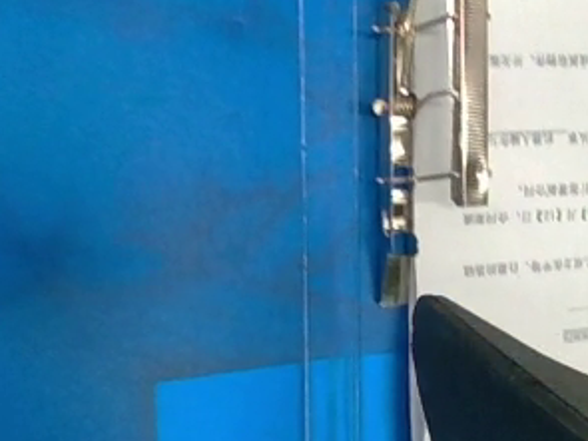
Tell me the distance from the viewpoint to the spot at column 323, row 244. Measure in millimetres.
around 262 millimetres

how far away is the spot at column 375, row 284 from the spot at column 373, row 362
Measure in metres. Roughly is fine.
around 0.03 metres

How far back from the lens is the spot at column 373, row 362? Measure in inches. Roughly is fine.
around 11 inches

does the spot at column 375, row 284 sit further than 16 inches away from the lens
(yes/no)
no

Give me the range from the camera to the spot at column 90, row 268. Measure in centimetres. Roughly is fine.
around 24 centimetres

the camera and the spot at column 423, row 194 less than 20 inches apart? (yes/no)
yes

